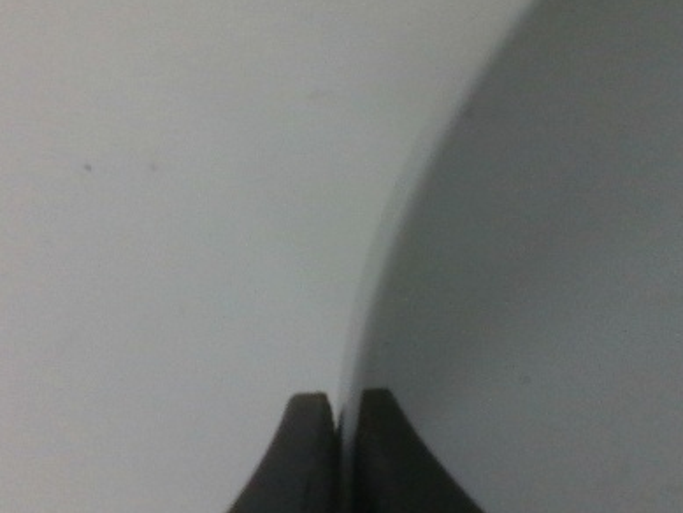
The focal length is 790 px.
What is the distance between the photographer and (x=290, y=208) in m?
0.19

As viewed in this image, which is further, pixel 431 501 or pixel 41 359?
pixel 41 359

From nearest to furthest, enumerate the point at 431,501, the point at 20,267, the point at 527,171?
1. the point at 431,501
2. the point at 527,171
3. the point at 20,267

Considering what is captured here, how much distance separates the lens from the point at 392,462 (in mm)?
94

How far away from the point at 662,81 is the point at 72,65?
123 mm

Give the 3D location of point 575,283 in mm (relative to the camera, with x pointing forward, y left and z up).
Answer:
(145, -42, -5)

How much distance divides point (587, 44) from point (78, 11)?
0.11m

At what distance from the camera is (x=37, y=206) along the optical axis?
179mm

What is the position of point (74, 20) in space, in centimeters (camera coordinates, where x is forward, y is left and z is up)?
(17.6, 5.9, 5.2)

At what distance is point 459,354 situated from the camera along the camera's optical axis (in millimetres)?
139

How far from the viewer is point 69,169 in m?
0.18

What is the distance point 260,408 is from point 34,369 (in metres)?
0.05

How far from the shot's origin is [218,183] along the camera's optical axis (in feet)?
0.60

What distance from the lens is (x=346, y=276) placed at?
0.19 m

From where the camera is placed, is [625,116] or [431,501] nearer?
[431,501]

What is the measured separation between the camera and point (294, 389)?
0.19 m

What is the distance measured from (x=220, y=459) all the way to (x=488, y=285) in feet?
0.28

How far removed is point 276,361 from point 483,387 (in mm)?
64

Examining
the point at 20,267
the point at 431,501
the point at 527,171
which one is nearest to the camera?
the point at 431,501

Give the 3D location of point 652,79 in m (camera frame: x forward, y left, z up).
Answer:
(0.146, -0.057, 0.032)

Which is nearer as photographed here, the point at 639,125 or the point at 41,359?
the point at 639,125

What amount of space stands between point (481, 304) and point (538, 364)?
16 mm

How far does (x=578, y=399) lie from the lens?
14.8 centimetres
